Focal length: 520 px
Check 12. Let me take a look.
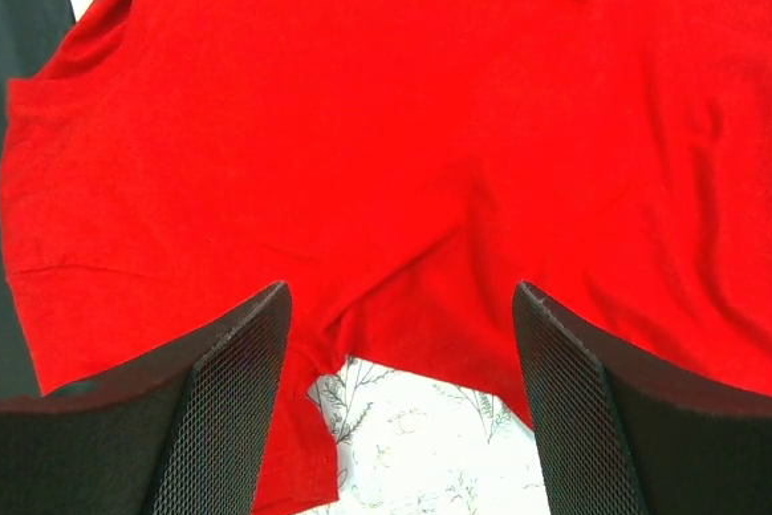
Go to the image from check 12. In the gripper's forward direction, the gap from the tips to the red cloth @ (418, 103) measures 14.0 cm.
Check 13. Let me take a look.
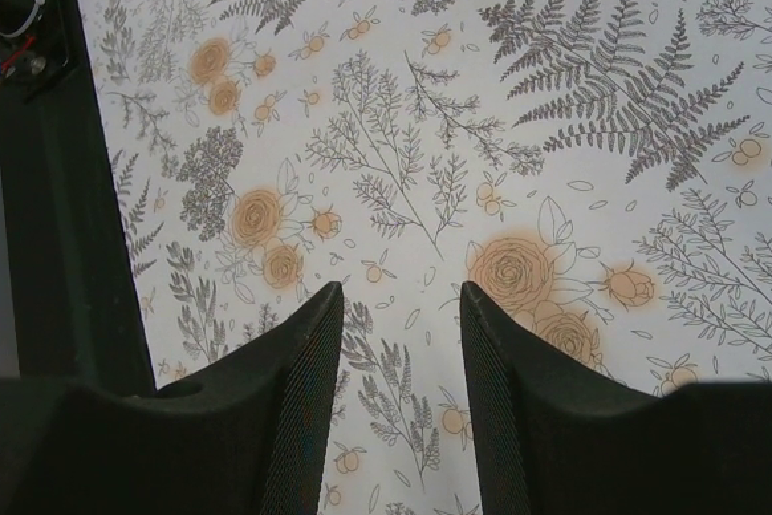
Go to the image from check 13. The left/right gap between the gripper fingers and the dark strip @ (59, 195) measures 28.8 cm to the left.
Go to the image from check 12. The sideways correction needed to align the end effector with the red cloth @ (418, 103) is 0.8 cm to the right.
